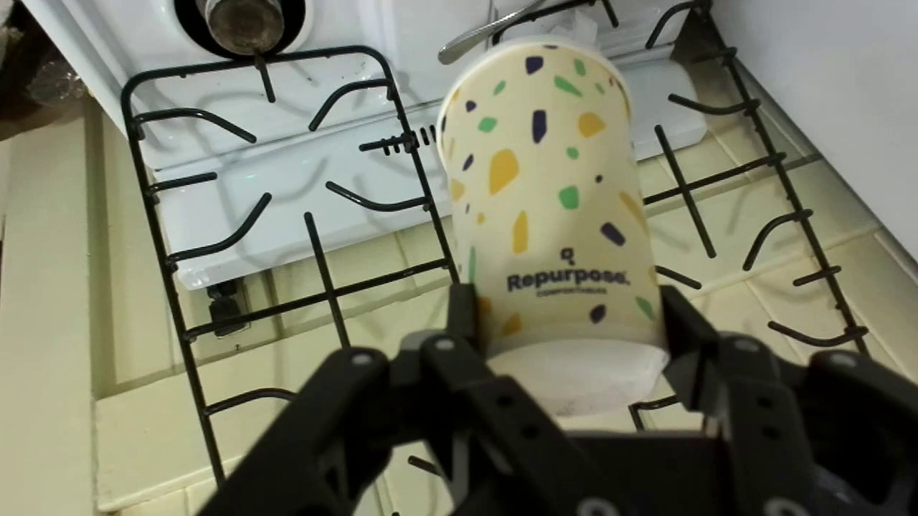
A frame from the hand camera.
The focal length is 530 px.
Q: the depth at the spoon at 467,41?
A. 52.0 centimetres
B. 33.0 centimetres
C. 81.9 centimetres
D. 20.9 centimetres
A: A.
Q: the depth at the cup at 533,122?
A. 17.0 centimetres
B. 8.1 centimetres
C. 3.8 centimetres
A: A.
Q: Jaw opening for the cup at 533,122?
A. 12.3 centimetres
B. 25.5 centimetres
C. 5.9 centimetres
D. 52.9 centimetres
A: C.
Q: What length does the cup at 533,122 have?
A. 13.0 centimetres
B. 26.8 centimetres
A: A.
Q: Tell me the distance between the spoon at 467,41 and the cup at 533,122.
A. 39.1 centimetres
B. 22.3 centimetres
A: A.
